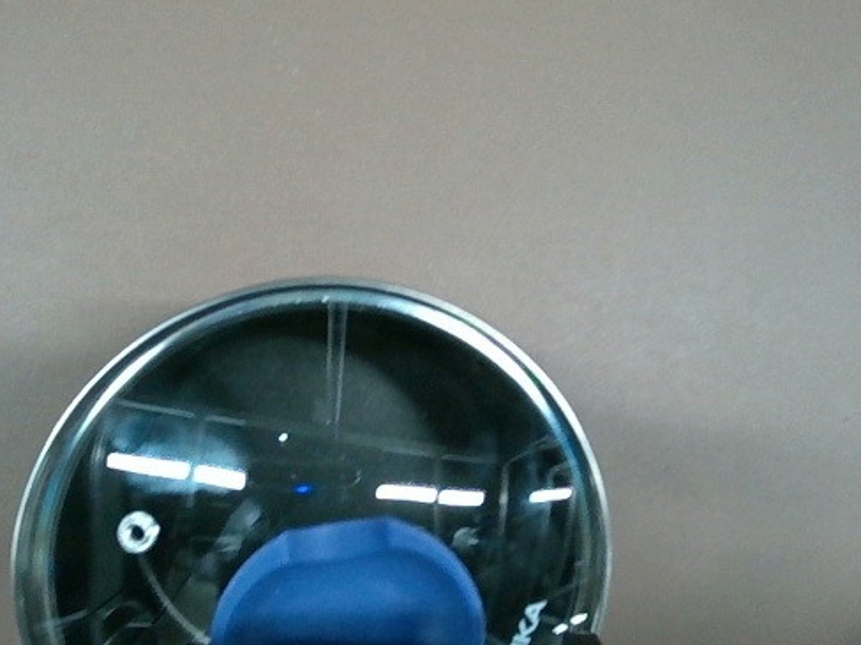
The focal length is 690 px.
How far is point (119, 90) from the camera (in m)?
0.253
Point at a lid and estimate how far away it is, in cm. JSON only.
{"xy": [321, 476], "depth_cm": 22.2}
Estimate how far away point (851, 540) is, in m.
0.324
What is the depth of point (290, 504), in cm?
21.5
